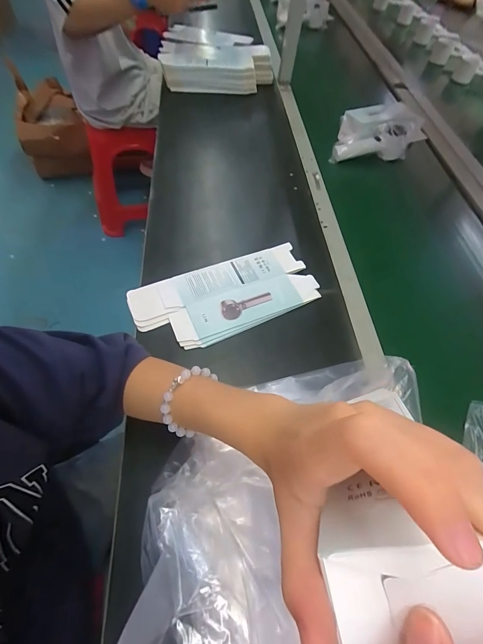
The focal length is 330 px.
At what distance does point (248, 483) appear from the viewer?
0.34 m

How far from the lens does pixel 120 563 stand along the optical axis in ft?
1.16

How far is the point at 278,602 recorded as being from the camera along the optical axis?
283mm

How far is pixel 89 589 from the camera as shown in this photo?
0.42 meters

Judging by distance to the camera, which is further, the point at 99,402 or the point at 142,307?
the point at 142,307

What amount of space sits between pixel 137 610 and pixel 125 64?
129.7 cm

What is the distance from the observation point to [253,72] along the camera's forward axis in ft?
2.53

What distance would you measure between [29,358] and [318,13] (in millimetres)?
1326

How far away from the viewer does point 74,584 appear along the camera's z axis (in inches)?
15.39

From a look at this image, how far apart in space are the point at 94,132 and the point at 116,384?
1.12m

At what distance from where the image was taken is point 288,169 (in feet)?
2.08

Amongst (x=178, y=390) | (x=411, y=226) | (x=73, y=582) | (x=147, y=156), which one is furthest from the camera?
(x=147, y=156)

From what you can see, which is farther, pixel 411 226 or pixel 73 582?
pixel 411 226

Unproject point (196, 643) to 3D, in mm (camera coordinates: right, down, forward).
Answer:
(-37, 264, 268)

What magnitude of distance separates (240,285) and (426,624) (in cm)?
41.0

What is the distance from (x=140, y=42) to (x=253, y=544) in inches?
60.49

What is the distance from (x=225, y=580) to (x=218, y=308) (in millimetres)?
306

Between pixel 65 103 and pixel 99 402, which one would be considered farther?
pixel 65 103

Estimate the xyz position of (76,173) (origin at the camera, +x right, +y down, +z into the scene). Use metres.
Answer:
(-0.723, -0.652, 1.432)

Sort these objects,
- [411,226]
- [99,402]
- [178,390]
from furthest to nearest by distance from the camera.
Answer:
[411,226], [99,402], [178,390]

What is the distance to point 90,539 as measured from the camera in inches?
17.63

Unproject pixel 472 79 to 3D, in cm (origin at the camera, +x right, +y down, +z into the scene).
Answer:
(65.9, -69.2, 93.0)

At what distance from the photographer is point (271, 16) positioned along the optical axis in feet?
3.94
